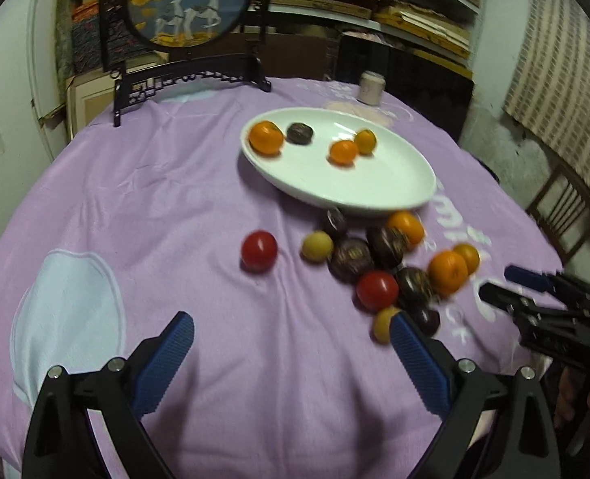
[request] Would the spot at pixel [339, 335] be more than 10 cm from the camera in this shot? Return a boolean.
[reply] true
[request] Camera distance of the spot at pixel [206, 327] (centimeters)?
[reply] It's 15.4 cm away.
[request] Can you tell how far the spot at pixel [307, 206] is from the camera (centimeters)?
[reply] The camera is 25.2 cm from the spot at pixel [307, 206].
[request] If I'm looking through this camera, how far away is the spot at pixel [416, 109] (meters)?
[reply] Somewhere near 1.201 m.
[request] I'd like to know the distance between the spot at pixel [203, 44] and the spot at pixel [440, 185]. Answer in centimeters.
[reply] Estimated: 57.6 cm.
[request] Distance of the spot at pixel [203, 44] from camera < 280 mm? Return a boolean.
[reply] false
